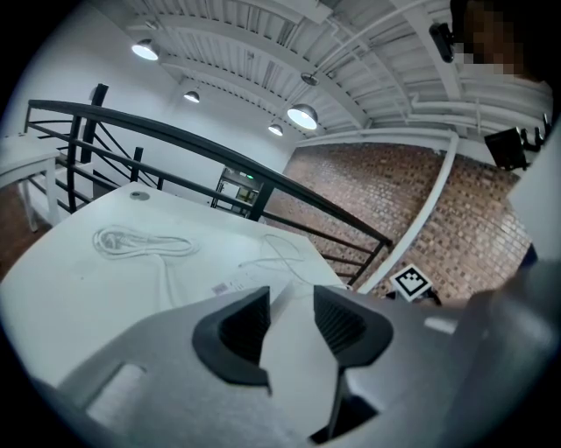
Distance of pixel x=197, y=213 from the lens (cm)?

Maybe 38.8 cm.

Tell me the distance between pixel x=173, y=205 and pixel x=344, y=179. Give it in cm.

They're about 263.4 cm apart.

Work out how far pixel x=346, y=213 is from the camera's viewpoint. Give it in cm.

92.6 cm or so.

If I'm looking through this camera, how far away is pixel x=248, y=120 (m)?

Roughly 4.192 m from the viewpoint.

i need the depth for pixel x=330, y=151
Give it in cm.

The depth is 304.3 cm.

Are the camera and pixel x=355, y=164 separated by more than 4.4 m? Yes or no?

No.

